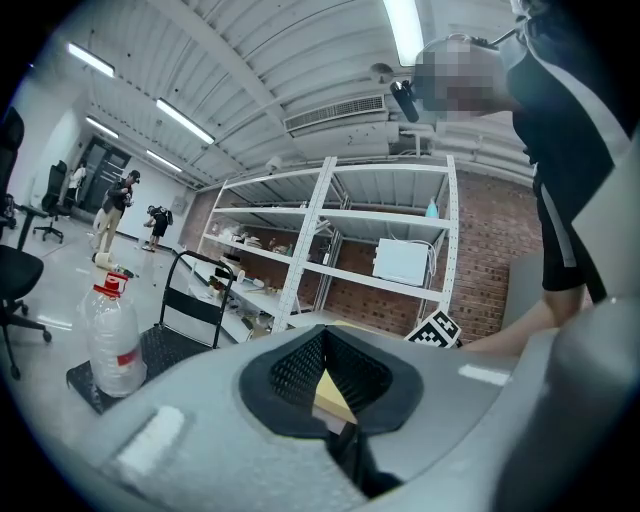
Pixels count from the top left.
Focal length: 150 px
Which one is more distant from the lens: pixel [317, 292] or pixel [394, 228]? Pixel [317, 292]
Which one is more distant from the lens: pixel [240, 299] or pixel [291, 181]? Pixel [240, 299]
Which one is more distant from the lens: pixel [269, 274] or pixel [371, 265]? Pixel [269, 274]
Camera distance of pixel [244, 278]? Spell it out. One hundred fifty-four centimetres
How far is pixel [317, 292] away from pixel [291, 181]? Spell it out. One hundred twenty-two centimetres
